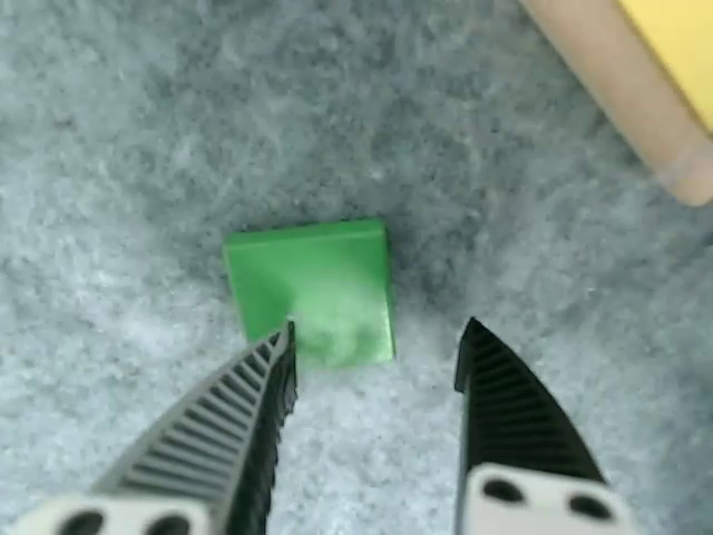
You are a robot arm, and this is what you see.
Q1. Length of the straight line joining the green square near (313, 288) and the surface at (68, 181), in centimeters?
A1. 6.1

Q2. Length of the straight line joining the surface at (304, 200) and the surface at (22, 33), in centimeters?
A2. 6.6

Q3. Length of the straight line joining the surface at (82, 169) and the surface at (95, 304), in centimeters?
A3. 3.5

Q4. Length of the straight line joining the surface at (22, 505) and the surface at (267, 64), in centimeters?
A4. 15.8

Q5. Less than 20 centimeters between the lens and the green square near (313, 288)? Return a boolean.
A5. true

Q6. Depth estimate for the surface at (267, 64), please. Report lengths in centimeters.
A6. 10.4

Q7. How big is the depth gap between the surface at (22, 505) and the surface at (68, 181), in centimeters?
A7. 4.5

